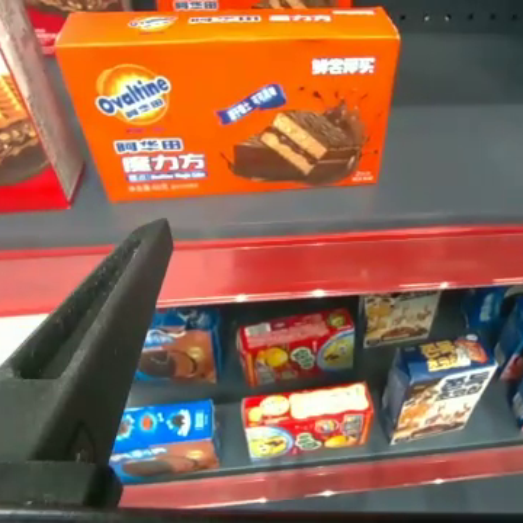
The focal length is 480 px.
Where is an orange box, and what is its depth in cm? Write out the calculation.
Pixel: (233, 100)
Edge pixels: (75, 107), (389, 101)
Apparent span = sqrt((389 - 75)**2 + (107 - 101)**2) = 314 px
Actual span ~ 16.3 cm
Distance = focal length * actual span / apparent span = 480 * 16.3 / 314 = 24.9 cm
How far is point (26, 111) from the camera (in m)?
0.236
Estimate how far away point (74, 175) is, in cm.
28.8
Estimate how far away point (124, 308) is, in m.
0.096
